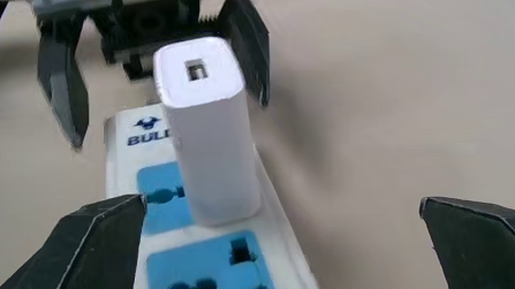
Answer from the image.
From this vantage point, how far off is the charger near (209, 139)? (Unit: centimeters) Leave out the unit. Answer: 13.2
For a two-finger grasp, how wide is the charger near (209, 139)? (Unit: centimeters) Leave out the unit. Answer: 2.3
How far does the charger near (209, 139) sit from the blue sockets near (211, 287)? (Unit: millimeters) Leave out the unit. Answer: 44
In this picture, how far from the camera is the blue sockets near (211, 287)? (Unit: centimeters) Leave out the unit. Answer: 13.6
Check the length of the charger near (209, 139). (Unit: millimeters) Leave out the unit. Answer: 61
